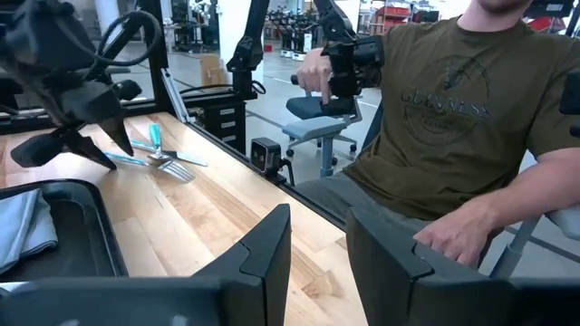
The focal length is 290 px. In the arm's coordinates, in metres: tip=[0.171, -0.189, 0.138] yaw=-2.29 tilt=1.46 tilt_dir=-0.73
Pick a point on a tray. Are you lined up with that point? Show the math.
Tray: at (85, 256)
Where the gripper would land, going straight down: below the picture
Offset right in the picture ~ -0.217 m
Offset up in the picture ~ 0.140 m
Picture right, in the arm's axes = (cos(yaw), sin(yaw)) = (cos(-2.29), sin(-2.29)) = (-0.659, -0.752)
Picture up, in the arm's axes = (-sin(yaw), cos(yaw)) = (0.752, -0.659)
Move = offset right * picture right + offset up * picture up = -0.217 * (-0.659, -0.752) + 0.140 * (0.752, -0.659) = (0.248, 0.071) m
Target = tip + move = (0.171, -0.189) + (0.248, 0.071) = (0.419, -0.118) m
Length of the move = sqrt(0.248**2 + 0.071**2) = 0.258 m
Lined up (within 0.02 m)? 0.258 >= 0.02, so no
